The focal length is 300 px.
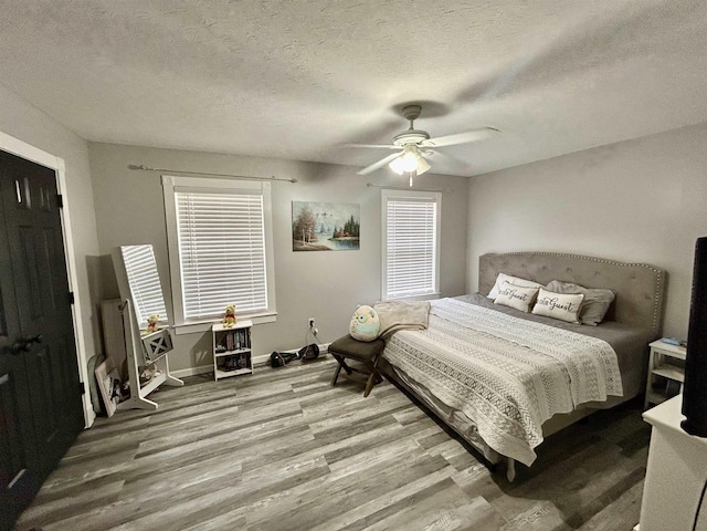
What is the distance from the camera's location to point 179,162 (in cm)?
306

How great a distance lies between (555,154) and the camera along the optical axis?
3.41m

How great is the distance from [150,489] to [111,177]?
269cm

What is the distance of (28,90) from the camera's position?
1781 millimetres

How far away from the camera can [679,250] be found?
262 cm

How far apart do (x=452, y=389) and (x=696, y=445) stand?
1.24 m

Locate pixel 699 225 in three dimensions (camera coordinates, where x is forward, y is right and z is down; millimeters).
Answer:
(2498, 2932, -341)

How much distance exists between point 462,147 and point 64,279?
3678 millimetres

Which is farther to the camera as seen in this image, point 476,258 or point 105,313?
point 476,258

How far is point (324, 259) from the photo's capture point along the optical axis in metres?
3.82

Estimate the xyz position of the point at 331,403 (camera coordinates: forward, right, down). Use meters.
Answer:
(2.75, -0.20, 1.28)

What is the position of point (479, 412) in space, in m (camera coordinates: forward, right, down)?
(1.96, 0.84, 0.97)

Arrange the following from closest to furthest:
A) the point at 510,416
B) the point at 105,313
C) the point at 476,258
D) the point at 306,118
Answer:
the point at 510,416 < the point at 306,118 < the point at 105,313 < the point at 476,258

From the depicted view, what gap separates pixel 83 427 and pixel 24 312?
1.20m

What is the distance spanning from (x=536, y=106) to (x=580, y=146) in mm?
1466

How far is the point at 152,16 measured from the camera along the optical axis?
1.21 metres

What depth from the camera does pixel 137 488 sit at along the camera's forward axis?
6.09ft

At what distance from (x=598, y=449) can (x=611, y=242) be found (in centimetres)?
205

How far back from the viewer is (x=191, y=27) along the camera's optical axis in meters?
1.28

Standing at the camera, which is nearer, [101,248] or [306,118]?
[306,118]

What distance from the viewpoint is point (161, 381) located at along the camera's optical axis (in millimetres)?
3002

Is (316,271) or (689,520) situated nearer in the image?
(689,520)

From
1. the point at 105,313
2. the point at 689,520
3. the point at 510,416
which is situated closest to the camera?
the point at 689,520
